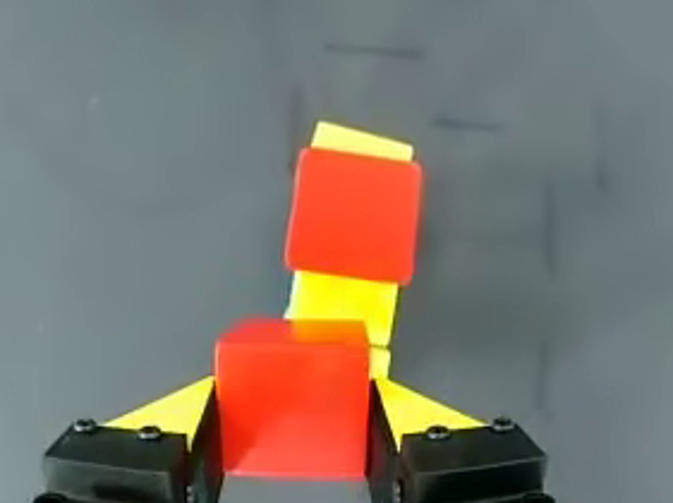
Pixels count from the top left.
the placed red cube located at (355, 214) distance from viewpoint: 0.118 meters.
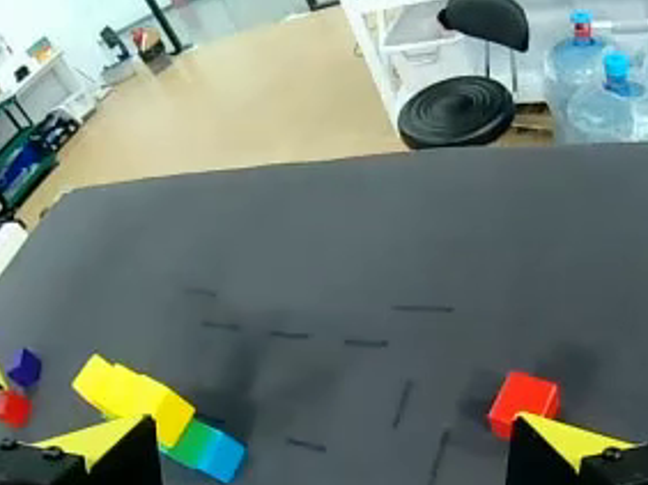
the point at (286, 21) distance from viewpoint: 3.405 meters.
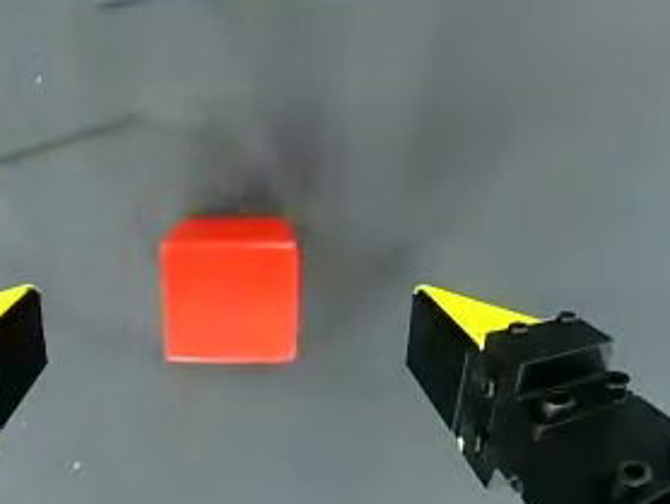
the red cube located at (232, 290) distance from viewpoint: 0.113 meters.
